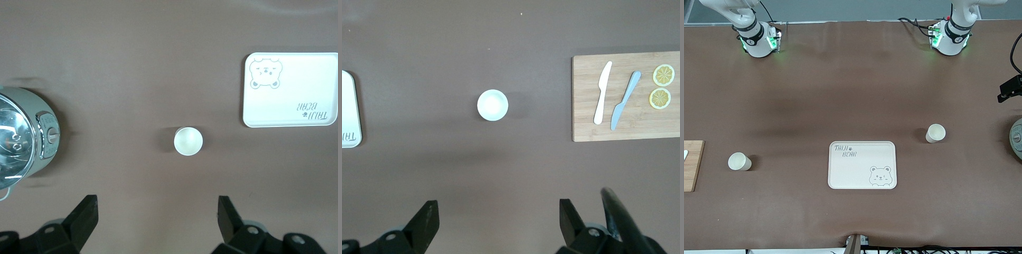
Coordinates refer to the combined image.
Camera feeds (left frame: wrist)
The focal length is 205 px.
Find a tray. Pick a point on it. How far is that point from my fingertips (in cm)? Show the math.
Where the fingertips would meet: pixel (157, 206), depth ≈ 16.4 cm
Tray: pixel (290, 90), depth ≈ 62.6 cm
Forward = object depth − fingertip depth = 62.6 − 16.4 = 46.2 cm
Right of the fingertips ≈ 37.8 cm
Down from the fingertips ≈ -18.2 cm
Distance = √(forward² + right² + down²) = √(46.2² + 37.8² + (-18.2)²) = 62.4 cm
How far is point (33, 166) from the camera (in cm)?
48.9
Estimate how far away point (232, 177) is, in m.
0.660
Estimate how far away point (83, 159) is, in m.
0.618
